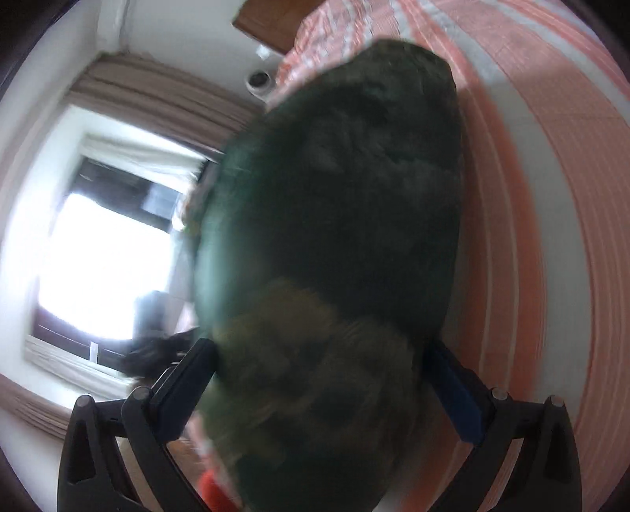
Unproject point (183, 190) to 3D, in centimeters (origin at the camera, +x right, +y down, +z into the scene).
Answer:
(-139.0, -83.1, 213.3)

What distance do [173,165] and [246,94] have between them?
98.1cm

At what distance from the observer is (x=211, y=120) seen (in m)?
1.59

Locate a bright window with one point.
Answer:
[106,268]

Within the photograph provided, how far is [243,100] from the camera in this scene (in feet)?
5.65

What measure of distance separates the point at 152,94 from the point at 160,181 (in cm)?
97.7

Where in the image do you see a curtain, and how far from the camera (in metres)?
[165, 98], 1.331 metres

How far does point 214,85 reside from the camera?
5.079ft

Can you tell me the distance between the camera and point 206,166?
1.79 metres

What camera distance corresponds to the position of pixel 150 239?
2.04 metres

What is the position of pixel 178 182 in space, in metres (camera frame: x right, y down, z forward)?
(-1.432, -0.901, 2.074)

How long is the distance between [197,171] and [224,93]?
79.8 centimetres

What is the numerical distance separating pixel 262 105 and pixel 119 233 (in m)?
1.89

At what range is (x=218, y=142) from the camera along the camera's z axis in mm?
1643

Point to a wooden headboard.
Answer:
(267, 23)

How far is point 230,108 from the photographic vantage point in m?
1.67

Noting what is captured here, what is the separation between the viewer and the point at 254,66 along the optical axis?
4.445ft
